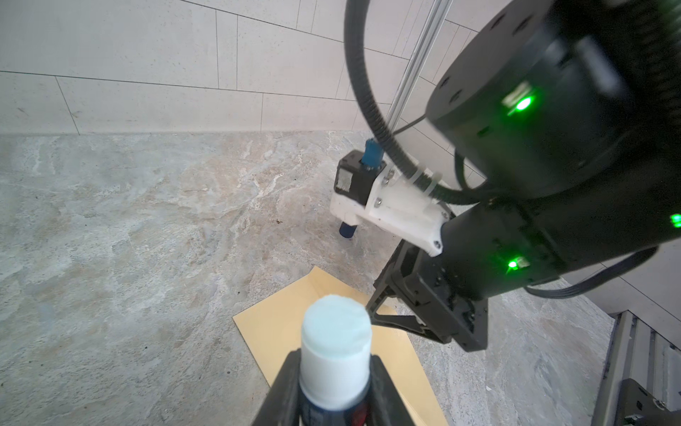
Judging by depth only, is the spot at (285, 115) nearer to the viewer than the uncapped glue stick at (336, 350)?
no
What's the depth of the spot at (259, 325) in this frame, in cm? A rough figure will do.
The spot at (259, 325) sits about 27 cm away.
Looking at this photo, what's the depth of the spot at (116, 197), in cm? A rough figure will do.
It's about 33 cm away.
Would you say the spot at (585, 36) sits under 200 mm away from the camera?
yes
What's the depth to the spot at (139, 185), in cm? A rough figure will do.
36 cm.
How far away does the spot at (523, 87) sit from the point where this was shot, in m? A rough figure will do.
It's about 0.08 m away.
